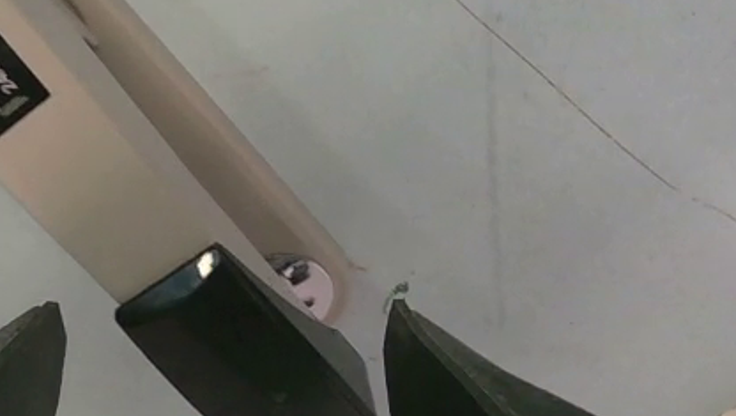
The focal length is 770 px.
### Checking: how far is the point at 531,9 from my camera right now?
7.1 inches

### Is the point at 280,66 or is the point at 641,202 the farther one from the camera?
the point at 641,202

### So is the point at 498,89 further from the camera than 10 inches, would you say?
nope

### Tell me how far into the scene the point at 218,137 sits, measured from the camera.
6.7 inches

